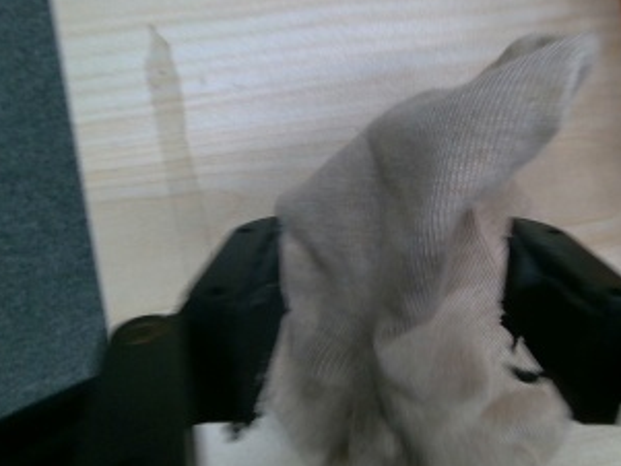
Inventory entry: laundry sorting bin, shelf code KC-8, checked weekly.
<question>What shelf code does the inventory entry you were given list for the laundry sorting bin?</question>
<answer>The shelf code listed is KC-8.</answer>
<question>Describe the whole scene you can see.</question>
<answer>A crumpled beige ribbed cloth item, which looks like a sock, is between my black gripper jaws. Beneath it is a pale wooden surface with visible grain and a darker streak. A dark blue-grey textured area runs along the left side.</answer>
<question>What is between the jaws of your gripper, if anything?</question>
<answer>A beige, ribbed piece of fabric, like a sock.</answer>
<question>How far would I have to move to get from the sock at x=436, y=176 to the spot at pixel x=370, y=231 in a straight line?</question>
<answer>1.0 inches</answer>
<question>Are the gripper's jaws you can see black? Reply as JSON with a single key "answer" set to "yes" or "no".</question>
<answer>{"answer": "yes"}</answer>
